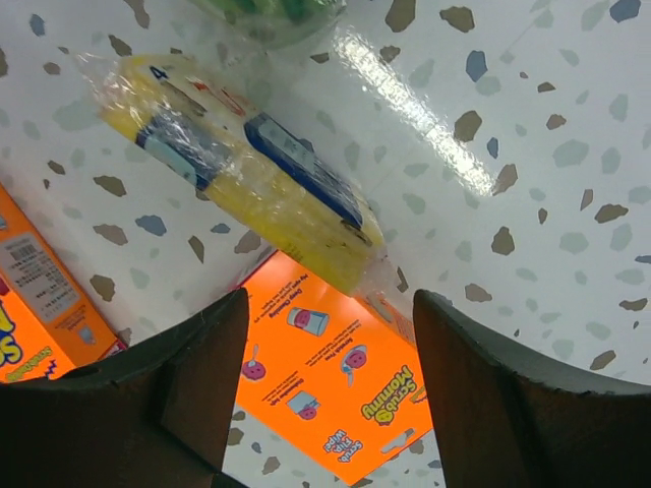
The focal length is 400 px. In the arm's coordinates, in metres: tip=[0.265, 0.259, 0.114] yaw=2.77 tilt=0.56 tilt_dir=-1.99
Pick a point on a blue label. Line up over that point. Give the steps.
Blue label: pixel (295, 158)
Going straight down, the gripper lands at: (328, 276)
Gap right in the image ≈ -0.013 m
Gap up in the image ≈ 0.047 m
Image right, in the arm's axes = (cos(yaw), sin(yaw)) = (cos(2.77), sin(2.77)) = (-0.932, 0.363)
Image up, in the arm's axes = (-sin(yaw), cos(yaw)) = (-0.363, -0.932)
Move = gap right × image right + gap up × image up = -0.013 × (-0.932, 0.363) + 0.047 × (-0.363, -0.932) = (-0.005, -0.049) m
Target = tip + move = (0.265, 0.259) + (-0.005, -0.049) = (0.260, 0.210) m
Distance to move = √((-0.005)² + (-0.049)²) = 0.049 m
Lined up to begin with (within 0.02 m)? 0.049 ≥ 0.02, so no
